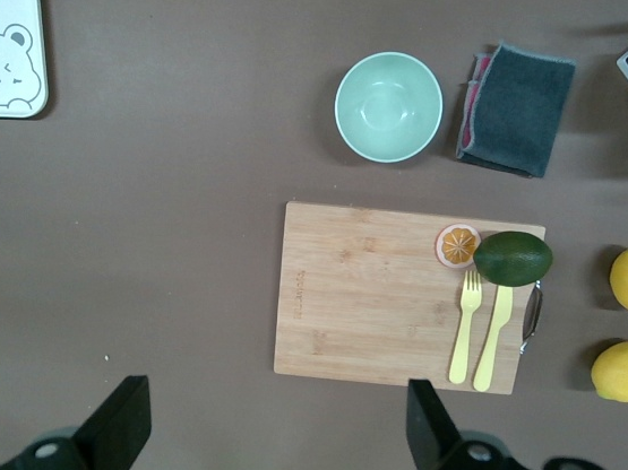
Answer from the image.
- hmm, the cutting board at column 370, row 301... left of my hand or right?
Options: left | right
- right
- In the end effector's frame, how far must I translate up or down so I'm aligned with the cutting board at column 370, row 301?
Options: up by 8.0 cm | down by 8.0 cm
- down by 8.0 cm
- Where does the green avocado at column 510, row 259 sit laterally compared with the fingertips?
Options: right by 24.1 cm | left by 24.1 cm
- right by 24.1 cm
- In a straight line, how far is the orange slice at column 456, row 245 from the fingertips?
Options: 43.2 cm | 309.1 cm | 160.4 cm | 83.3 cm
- 43.2 cm
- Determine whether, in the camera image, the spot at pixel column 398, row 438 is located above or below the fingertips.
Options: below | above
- below
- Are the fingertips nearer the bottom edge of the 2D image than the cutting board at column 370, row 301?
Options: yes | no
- yes
